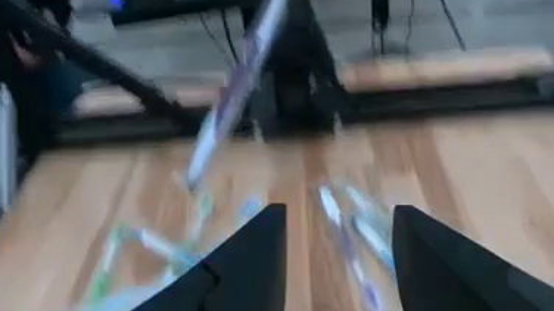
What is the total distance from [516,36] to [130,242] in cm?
269.5

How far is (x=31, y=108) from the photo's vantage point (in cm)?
64.5

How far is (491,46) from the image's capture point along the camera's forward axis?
2562 mm

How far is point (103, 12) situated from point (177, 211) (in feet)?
1.788

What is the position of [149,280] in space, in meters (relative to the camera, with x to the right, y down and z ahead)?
(-0.127, 0.125, 0.485)

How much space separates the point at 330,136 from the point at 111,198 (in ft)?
0.947

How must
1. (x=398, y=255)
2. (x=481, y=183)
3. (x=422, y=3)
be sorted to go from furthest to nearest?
(x=422, y=3) → (x=481, y=183) → (x=398, y=255)

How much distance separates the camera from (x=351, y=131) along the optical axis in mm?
642

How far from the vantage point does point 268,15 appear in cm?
22.5

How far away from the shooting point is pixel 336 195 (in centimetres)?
54.9

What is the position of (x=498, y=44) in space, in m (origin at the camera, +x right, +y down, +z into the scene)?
(1.215, -0.605, 2.552)

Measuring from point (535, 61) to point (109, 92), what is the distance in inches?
26.18

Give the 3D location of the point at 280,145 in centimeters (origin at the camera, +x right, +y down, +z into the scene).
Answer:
(0.5, -1.4, 63.5)

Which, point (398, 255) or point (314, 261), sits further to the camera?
point (314, 261)

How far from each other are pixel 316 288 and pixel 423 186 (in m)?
0.183

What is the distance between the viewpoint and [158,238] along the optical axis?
1.739ft

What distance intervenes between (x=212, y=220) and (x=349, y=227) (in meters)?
0.152

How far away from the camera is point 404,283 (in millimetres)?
94

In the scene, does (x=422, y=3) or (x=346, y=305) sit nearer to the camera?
(x=346, y=305)

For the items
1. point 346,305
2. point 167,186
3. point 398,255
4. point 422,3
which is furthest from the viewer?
point 422,3

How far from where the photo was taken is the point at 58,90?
0.696 metres

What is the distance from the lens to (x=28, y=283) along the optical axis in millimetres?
502

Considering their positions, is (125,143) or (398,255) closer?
(398,255)
